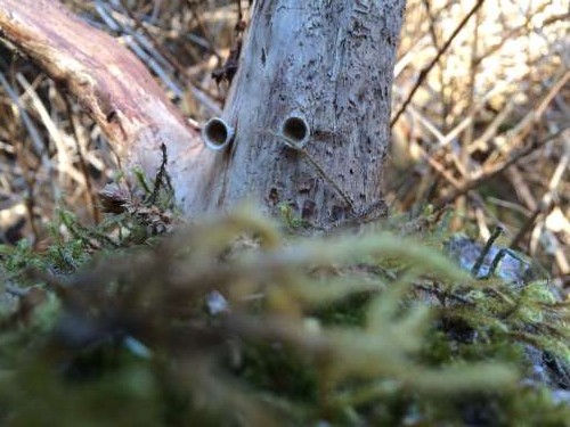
Prompt: The surface at (x=66, y=77) or the small stick located at (x=486, y=251), which one's closer?
Response: small stick located at (x=486, y=251)

Prompt: The surface at (x=120, y=326) or the surface at (x=135, y=73), which one's closer?
Response: surface at (x=120, y=326)

Prompt: How far away from the viewer does the surface at (x=288, y=14) sit, in centimeters?
Response: 20.4

